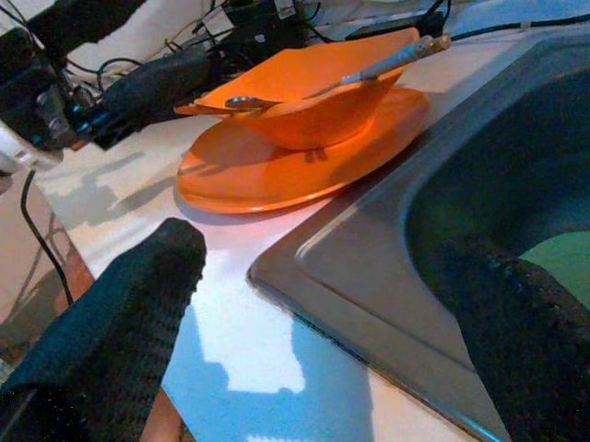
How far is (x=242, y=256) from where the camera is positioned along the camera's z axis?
235 mm

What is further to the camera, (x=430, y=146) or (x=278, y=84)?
(x=278, y=84)

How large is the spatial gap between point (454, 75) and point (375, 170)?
197mm

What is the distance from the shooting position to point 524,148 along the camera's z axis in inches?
12.82

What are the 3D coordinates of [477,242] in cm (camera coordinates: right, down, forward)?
(4.5, 0.6, 8.9)

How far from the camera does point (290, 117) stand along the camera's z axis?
0.249 m

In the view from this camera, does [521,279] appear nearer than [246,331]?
Yes

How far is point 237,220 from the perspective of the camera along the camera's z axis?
0.271 meters

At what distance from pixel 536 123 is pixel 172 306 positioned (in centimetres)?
36.0

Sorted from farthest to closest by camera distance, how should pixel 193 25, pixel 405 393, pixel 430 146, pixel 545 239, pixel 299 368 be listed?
pixel 193 25 → pixel 545 239 → pixel 430 146 → pixel 299 368 → pixel 405 393

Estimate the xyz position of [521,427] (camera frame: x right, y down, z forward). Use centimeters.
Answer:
(4.3, 4.0, 7.0)

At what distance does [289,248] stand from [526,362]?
0.163m

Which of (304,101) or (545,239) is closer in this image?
(304,101)

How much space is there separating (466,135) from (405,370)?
0.683 feet

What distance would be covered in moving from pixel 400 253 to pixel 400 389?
3.04 inches

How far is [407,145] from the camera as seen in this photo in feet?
0.937

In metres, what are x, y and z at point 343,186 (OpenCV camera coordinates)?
(0.035, -0.022, 0.261)

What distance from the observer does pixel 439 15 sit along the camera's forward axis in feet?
1.603

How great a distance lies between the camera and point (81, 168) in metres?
0.518

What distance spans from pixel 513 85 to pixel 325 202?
22.1 cm

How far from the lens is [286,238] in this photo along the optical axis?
232 mm

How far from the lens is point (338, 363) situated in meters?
0.155

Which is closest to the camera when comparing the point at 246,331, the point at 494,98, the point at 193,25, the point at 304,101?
the point at 246,331
